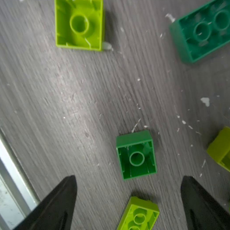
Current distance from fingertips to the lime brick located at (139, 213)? Roughly 84 mm
